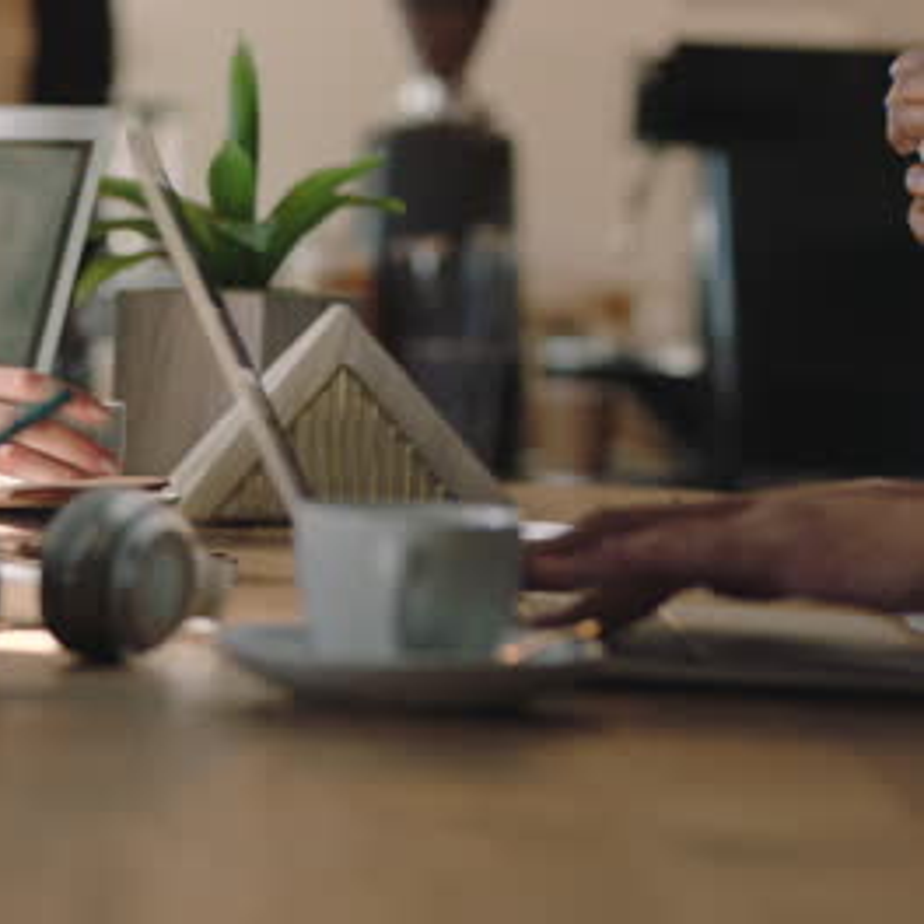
Estimate the real-world distance between the white coffee cup @ (407,579) and the plant pot @ (190,369). Round it. Reply in plain English.
About 0.7 m.

Depth reading at the plant pot? Round it. Reply in plain English.
Roughly 1.9 m from the viewpoint.

What depth does the camera see the white coffee cup @ (407,579) at? Round it. Reply in plain English.
Its depth is about 1.1 m.

Compute the depth of the white saucer in camera coordinates. Round it. Reply in plain English.
The depth is 1.1 m.

Give me the direct distance from the black over-ear headphones @ (82,582) to the white saucer @ (407,680). Round it. Reply in plain English.
0.2 m

I'd like the distance from the camera to the spot at pixel (239,271). Round it. Reply in plain English.
Roughly 1.9 m from the viewpoint.

Between the spot at pixel (19,215) and the spot at pixel (159,572), which is further from where the shot was taken? Reply in plain English.
The spot at pixel (19,215), I'd say.

